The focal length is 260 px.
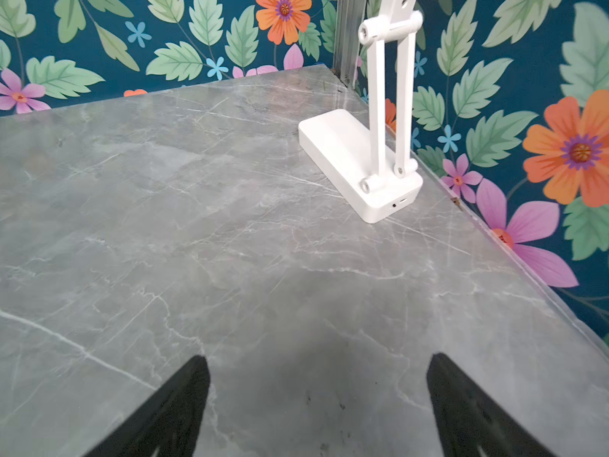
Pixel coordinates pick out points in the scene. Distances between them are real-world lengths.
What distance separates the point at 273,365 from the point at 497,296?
182 millimetres

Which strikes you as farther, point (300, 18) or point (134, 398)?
point (300, 18)

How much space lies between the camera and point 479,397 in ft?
0.236

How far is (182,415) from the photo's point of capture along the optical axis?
81 millimetres

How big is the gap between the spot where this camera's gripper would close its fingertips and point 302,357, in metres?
0.087

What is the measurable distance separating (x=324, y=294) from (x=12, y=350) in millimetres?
215

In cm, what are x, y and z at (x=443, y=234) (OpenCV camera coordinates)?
(13.1, 0.5, 23.9)

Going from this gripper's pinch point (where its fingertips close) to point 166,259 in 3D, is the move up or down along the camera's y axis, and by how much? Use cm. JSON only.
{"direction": "up", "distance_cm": 2.4}

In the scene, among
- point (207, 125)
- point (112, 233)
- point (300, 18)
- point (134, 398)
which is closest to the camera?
point (134, 398)

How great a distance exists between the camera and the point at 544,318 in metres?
0.194

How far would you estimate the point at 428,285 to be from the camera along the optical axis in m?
0.208

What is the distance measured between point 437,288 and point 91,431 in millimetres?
246

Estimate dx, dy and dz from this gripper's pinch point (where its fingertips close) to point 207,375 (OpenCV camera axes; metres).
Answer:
(-0.040, 0.003, 0.002)

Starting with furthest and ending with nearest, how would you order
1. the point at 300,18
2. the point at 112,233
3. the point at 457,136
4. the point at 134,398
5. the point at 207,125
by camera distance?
the point at 300,18 → the point at 207,125 → the point at 457,136 → the point at 112,233 → the point at 134,398

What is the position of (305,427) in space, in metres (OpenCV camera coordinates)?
(0.001, 0.110, 0.155)

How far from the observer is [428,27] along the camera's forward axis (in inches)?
12.11

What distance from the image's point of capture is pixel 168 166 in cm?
28.7

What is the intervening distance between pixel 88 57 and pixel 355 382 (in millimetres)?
475

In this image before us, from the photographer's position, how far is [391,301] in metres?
0.200

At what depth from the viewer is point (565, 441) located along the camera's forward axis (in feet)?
0.495

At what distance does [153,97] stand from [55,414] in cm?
36.3

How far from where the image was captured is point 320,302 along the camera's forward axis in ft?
0.652

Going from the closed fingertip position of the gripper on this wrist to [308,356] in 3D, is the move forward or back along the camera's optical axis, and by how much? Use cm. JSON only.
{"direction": "forward", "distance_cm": 8.1}

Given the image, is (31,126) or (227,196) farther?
(31,126)

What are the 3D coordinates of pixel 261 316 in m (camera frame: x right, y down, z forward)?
(-0.031, 0.061, 0.192)

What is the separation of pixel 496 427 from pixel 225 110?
389 mm

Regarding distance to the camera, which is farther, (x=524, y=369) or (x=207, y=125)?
(x=207, y=125)
